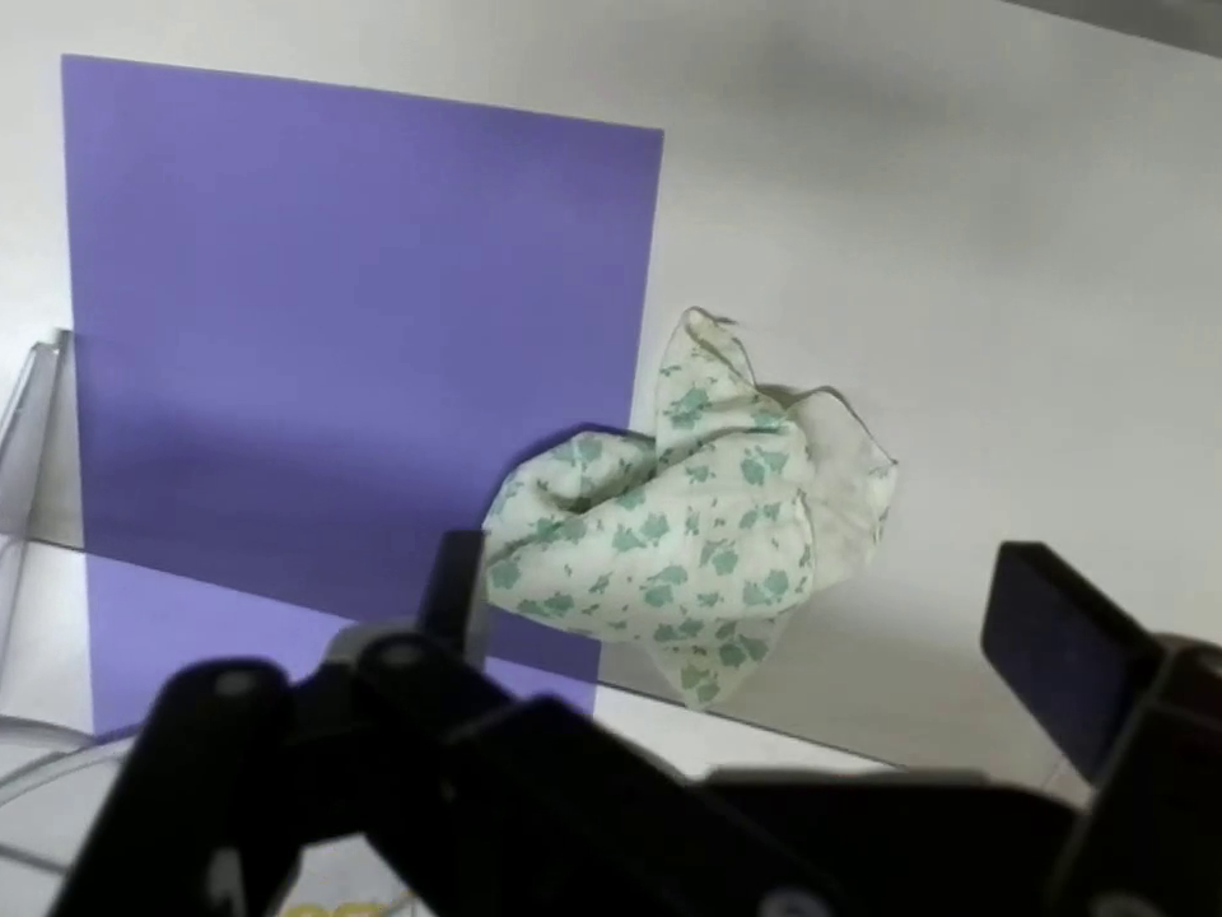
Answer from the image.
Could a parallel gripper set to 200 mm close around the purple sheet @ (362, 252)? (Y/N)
N
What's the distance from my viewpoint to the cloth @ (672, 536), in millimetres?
438 mm
